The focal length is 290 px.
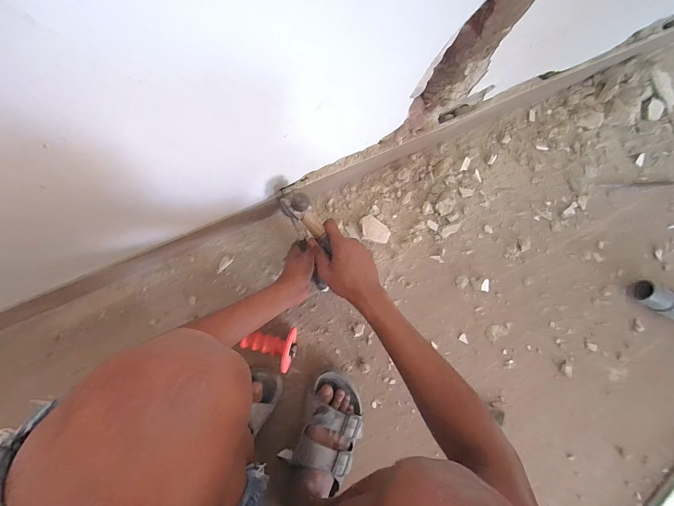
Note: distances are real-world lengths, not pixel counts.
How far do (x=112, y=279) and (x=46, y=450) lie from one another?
484 mm

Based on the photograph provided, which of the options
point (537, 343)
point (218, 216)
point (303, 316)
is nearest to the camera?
point (218, 216)

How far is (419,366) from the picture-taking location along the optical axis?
37.3 cm

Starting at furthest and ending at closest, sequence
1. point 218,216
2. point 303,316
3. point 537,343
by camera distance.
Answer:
point 537,343 → point 303,316 → point 218,216

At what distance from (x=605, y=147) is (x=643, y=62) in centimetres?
22.9

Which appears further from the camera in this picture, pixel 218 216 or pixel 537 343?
pixel 537 343

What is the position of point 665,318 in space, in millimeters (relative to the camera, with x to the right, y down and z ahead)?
(735, 147, 645)

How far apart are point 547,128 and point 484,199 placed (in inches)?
9.73

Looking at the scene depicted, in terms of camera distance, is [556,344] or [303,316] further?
[556,344]

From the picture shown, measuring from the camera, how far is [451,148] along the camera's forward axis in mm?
648

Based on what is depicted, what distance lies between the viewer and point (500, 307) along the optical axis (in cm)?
62.2

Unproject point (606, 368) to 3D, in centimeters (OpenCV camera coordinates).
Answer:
(61.1, 26.3, 65.5)

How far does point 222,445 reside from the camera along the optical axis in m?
0.155

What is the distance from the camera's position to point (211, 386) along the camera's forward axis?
161 millimetres

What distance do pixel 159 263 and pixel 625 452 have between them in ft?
3.378

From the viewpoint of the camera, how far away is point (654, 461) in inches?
24.24

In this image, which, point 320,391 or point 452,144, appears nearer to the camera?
point 320,391

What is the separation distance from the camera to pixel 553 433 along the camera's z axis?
2.024 ft

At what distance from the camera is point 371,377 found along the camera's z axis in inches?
22.32

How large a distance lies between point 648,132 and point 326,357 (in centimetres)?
95.8

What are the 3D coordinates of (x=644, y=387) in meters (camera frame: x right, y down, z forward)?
(0.684, 0.299, 0.642)

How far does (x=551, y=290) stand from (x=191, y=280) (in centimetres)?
75.9

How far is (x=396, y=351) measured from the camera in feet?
1.290
